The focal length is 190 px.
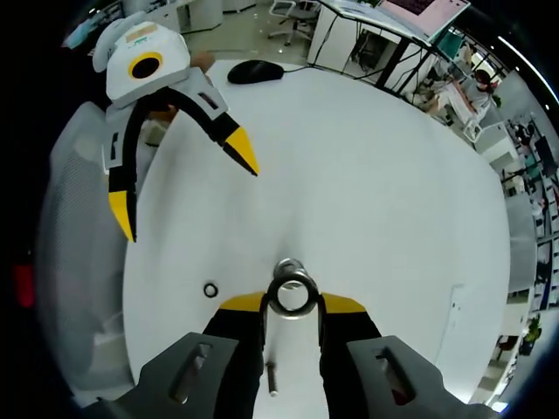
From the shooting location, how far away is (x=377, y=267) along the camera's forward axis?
0.225 meters

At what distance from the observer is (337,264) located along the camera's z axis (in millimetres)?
221

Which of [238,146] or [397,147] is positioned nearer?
[238,146]

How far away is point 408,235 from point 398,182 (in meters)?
0.090

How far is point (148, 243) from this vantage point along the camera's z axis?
19.8 centimetres

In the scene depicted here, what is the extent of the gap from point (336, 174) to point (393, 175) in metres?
0.108

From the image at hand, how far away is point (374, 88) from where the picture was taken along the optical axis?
33.2 centimetres

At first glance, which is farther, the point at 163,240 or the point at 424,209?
the point at 424,209

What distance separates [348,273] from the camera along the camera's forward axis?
0.219 meters

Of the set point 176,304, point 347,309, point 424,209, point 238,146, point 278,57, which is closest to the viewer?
point 347,309

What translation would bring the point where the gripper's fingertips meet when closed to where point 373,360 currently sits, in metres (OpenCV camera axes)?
(0.026, -0.012, -0.083)

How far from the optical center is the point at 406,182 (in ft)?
0.880

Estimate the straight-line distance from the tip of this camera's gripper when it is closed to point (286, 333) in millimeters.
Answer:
107

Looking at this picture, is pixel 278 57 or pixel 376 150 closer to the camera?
pixel 376 150

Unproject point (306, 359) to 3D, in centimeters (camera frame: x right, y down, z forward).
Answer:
(2.7, 18.7, 18.4)

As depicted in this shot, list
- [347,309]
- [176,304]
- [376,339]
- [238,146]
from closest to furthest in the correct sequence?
1. [376,339]
2. [347,309]
3. [238,146]
4. [176,304]

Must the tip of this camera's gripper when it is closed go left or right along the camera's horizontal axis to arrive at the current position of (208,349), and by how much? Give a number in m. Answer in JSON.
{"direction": "left", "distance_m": 0.033}

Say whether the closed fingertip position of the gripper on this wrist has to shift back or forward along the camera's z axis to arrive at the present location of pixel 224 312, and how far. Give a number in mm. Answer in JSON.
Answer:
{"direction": "back", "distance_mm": 49}

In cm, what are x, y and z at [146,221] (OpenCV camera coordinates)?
(-19.3, 1.0, 20.5)

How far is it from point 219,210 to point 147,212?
0.371ft

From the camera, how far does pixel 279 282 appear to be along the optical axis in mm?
125

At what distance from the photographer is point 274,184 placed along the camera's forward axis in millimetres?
238

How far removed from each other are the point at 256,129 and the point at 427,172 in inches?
13.04

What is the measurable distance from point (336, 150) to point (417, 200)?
16.6 cm

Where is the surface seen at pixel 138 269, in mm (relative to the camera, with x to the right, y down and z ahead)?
(-201, 76, 187)

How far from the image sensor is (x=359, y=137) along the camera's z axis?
0.911 ft

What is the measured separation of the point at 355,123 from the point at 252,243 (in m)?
0.266
